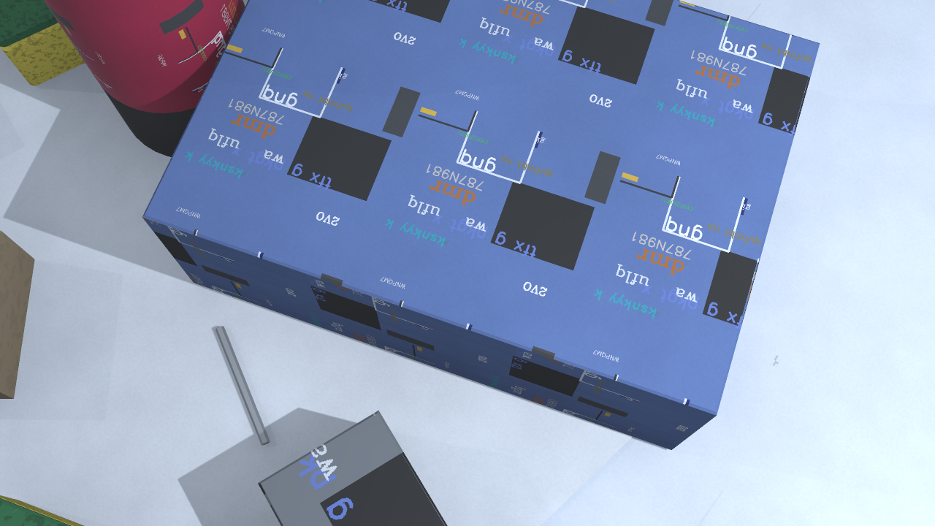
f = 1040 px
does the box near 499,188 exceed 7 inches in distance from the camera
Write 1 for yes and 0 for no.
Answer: 1
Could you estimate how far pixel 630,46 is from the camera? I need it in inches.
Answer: 13.8 inches
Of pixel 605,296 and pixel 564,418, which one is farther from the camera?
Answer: pixel 564,418
